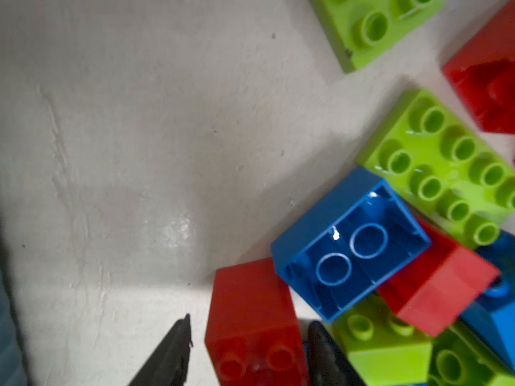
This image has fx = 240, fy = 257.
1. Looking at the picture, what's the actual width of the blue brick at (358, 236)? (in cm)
4.8 centimetres
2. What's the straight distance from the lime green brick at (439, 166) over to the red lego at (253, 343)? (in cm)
9.2 centimetres
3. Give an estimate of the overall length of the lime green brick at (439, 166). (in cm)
6.4 centimetres
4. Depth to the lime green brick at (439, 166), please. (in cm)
9.2 centimetres
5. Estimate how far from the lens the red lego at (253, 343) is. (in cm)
7.8 centimetres
